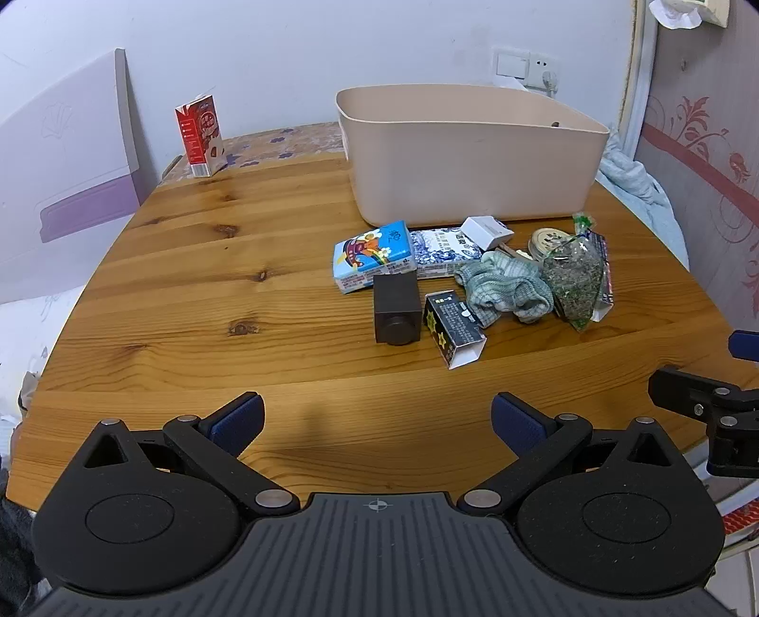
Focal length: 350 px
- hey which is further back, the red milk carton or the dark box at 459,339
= red milk carton
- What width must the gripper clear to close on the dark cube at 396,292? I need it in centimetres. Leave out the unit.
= 3.2
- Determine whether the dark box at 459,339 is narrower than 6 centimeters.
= yes
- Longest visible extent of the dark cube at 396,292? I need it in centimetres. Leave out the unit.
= 5.1
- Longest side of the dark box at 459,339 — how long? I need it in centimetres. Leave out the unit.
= 5.5
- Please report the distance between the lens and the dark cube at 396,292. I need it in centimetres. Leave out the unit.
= 24.7
